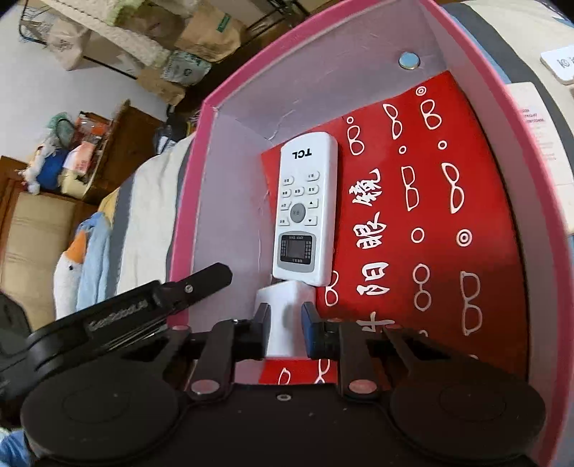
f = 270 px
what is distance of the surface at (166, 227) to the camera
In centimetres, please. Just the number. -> 43.6
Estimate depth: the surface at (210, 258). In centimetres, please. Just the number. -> 21.6
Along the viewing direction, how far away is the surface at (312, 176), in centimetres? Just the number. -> 20.8
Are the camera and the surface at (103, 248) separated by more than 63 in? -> No
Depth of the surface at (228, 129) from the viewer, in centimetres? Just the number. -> 24.3
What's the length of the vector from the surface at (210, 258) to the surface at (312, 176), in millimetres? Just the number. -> 107
